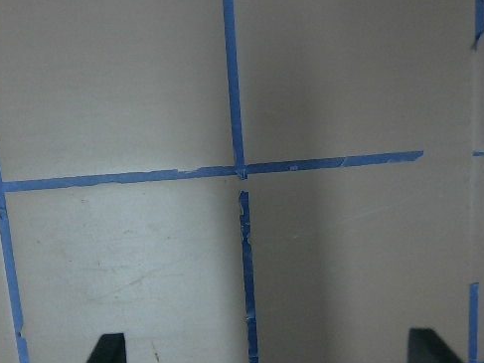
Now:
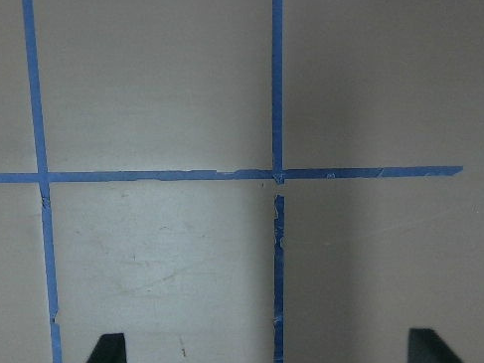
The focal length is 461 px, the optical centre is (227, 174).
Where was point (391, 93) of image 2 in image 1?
[348, 82]
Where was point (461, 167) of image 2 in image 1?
[422, 152]
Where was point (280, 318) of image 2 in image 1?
[252, 315]
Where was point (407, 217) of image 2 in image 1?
[372, 205]
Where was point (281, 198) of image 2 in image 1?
[245, 194]
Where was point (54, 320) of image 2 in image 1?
[20, 334]
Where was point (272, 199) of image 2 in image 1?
[236, 195]
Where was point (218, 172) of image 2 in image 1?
[179, 171]
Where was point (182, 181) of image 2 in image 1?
[143, 183]
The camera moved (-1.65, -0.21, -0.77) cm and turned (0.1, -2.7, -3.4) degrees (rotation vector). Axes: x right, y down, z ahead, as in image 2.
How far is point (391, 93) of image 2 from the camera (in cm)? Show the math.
In image 1: (348, 82)
Lens distortion: small
With the camera's turn undone = (348, 82) rotated by (-0.1, 2.7, 3.4) degrees = (377, 90)
Parallax in x = 377 - 391 = -14 px
Pixels from centre = 377 - 227 = 150 px
Depth = (focal length * move right - pixels from centre * move ahead) / parallax = (461 * (-1.65) - 150 * (-0.77)) / (-14) = (-760.65 - (-115.5)) / (-14) = -645.15 / (-14) = 46.1 cm
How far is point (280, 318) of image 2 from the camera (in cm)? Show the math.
In image 1: (252, 315)
Lens distortion: small
With the camera's turn undone = (252, 315) rotated by (-0.1, 2.7, 3.4) degrees = (265, 318)
Parallax in x = 265 - 280 = -15 px
Pixels from centre = 265 - 227 = 38 px
Depth = (focal length * move right - pixels from centre * move ahead) / parallax = (461 * (-1.65) - 38 * (-0.77)) / (-15) = (-760.65 - (-29.26)) / (-15) = -731.39 / (-15) = 48.8 cm
